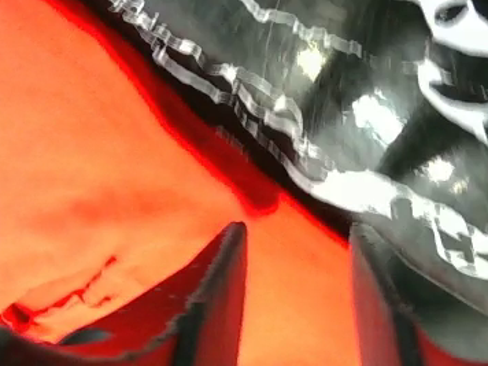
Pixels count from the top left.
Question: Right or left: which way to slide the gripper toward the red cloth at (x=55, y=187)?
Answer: left

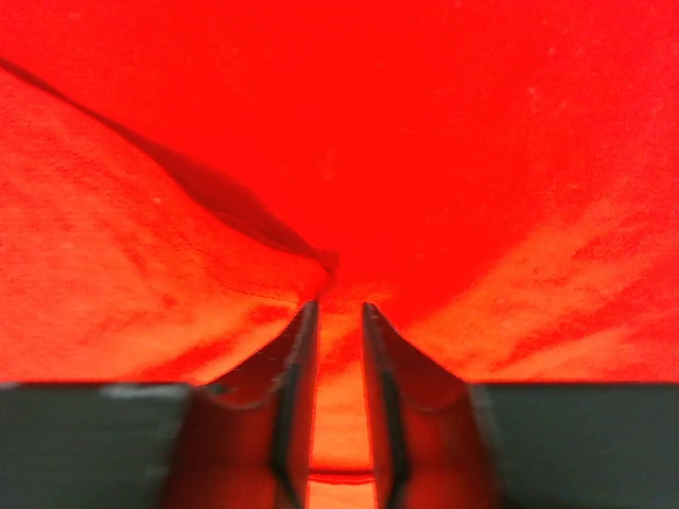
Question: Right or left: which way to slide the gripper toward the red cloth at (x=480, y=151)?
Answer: right

